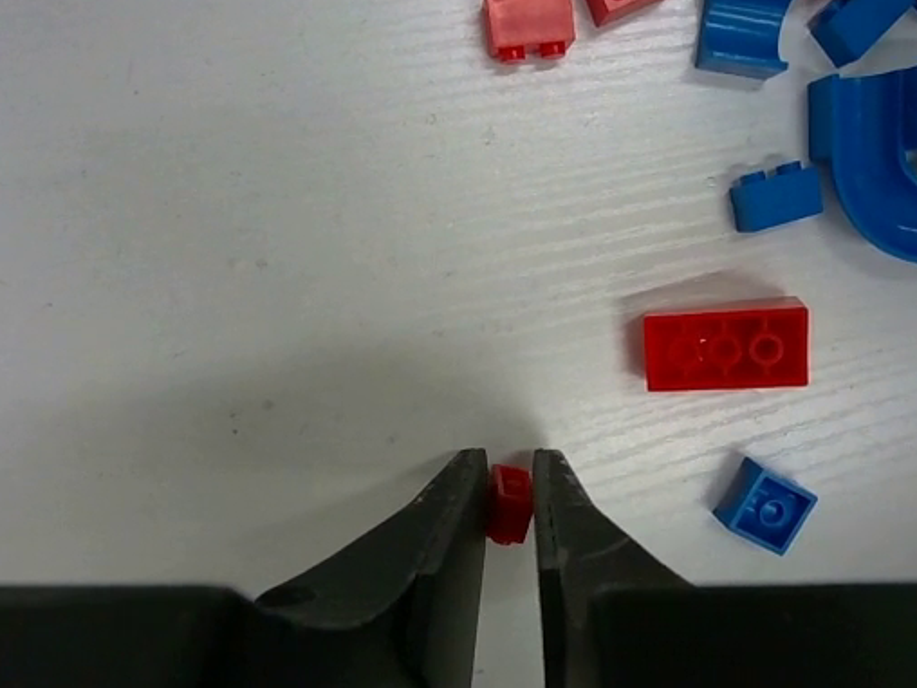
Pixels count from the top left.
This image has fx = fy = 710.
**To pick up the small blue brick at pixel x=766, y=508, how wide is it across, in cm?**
1.8 centimetres.

